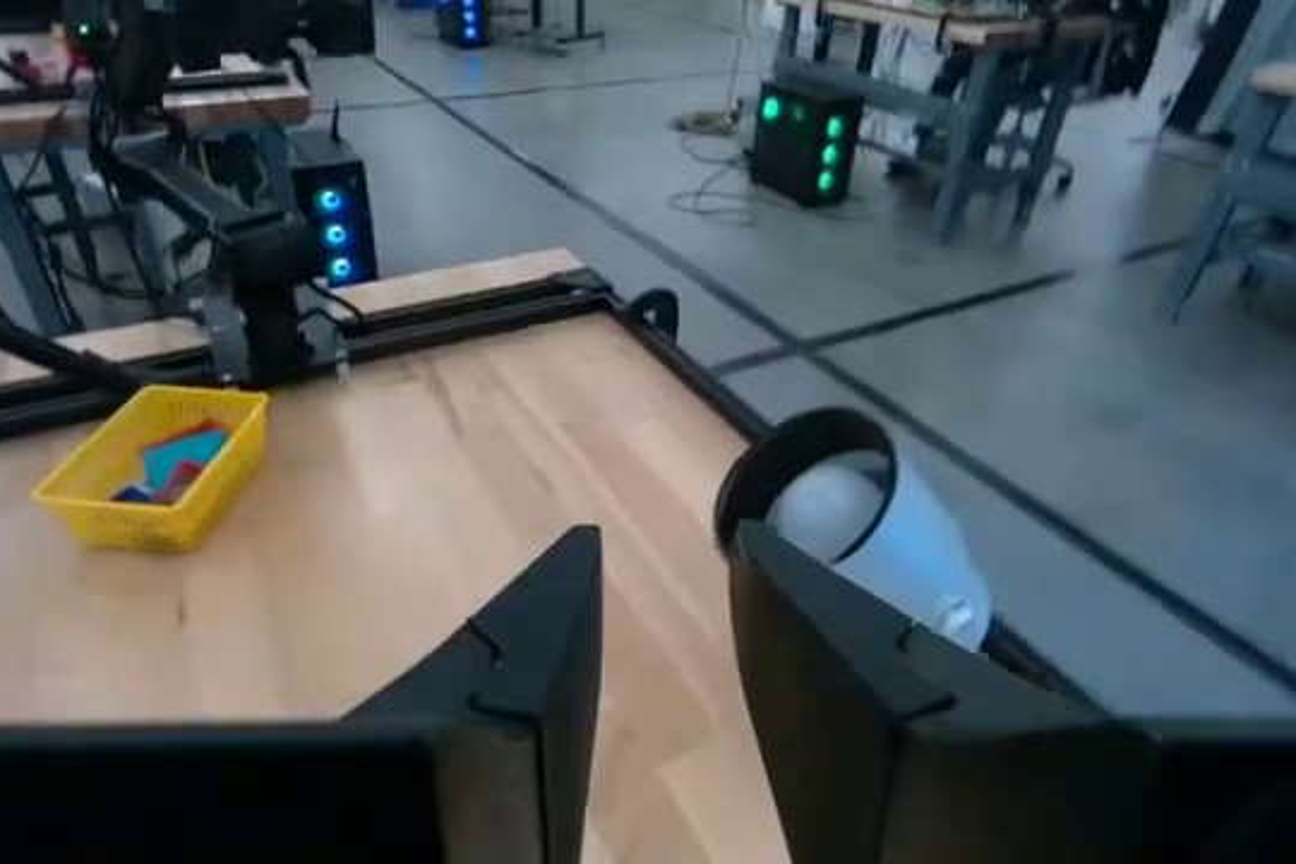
Question: 0.1 m of clearance, enough for the yellow basket @ (164,409)?
Options: Yes | No
Answer: No

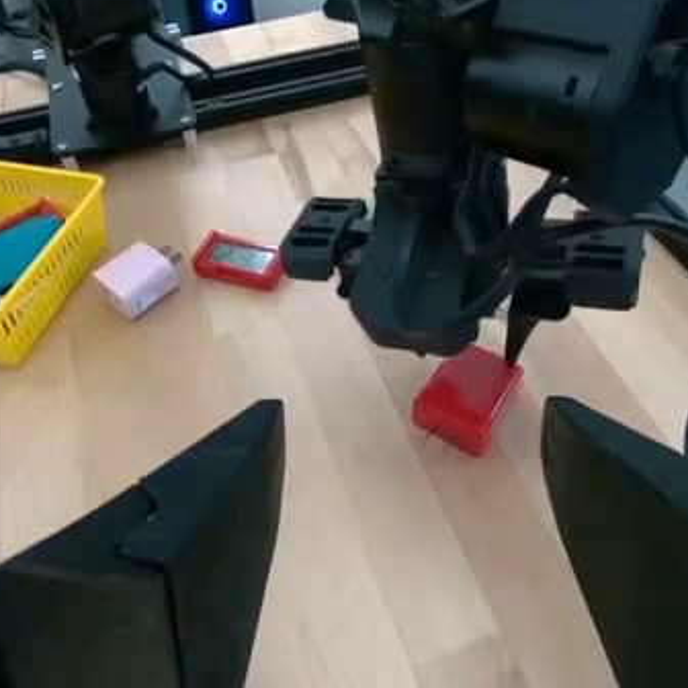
Question: 0.1 m of clearance, enough for the red block @ (463,398)?
Options: Yes | No
Answer: Yes

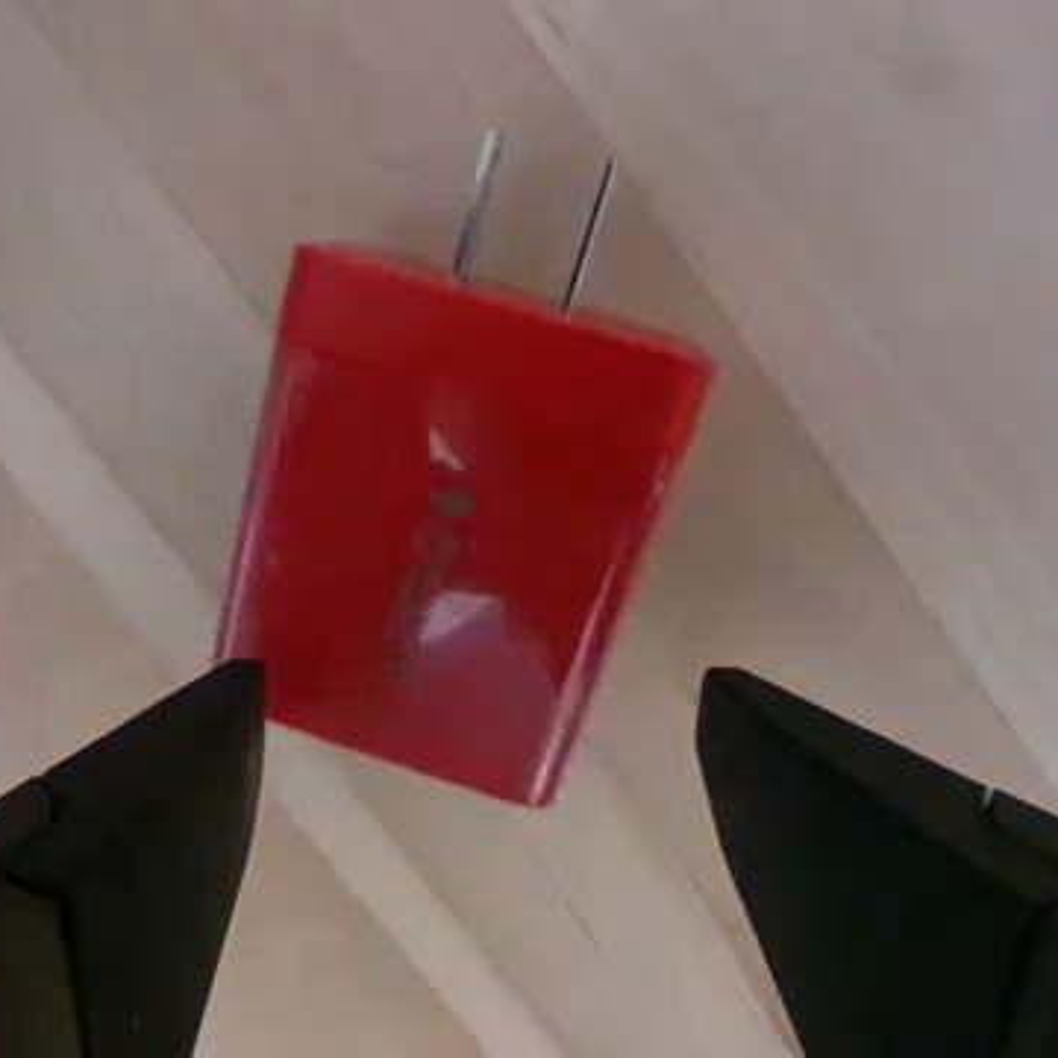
Question: 0.03 m of clearance, enough for the red plug-in charger block @ (477,427)?
Options: Yes | No
Answer: No

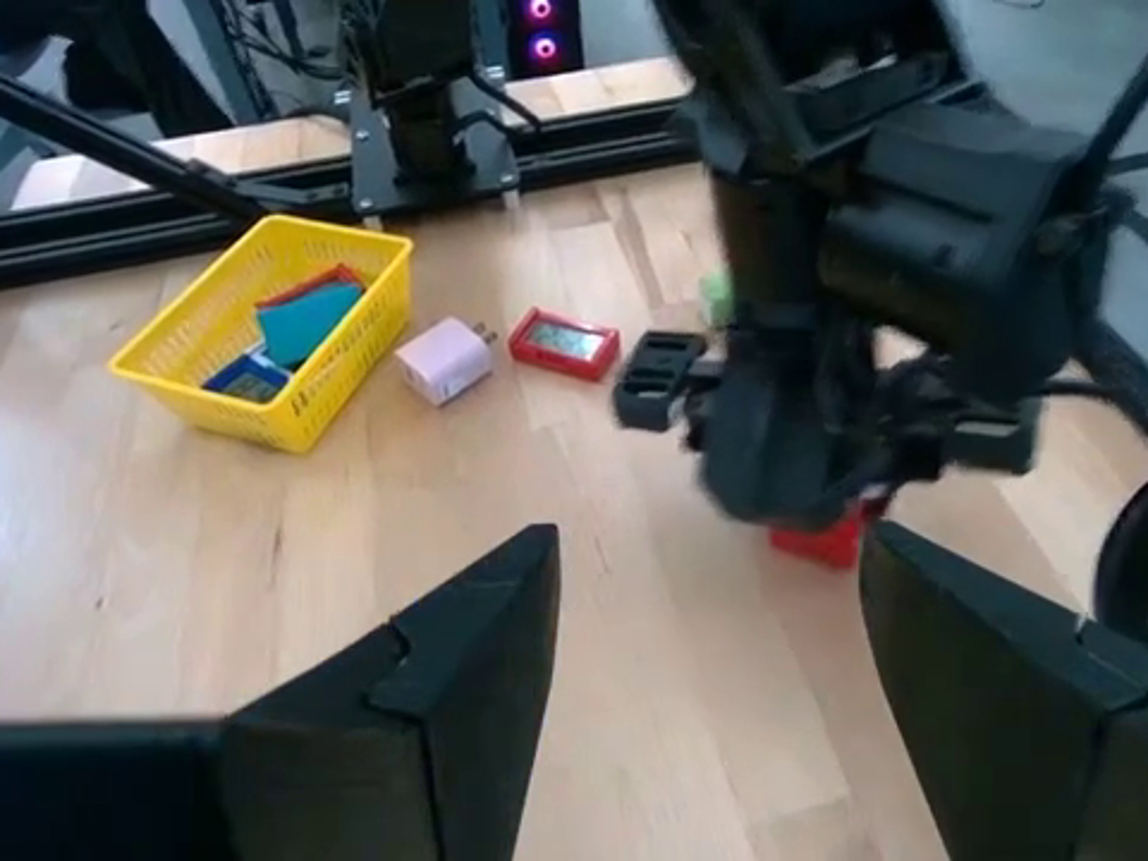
Question: 0.09 m of clearance, enough for the yellow tray @ (199,336)?
Options: No | Yes
Answer: No

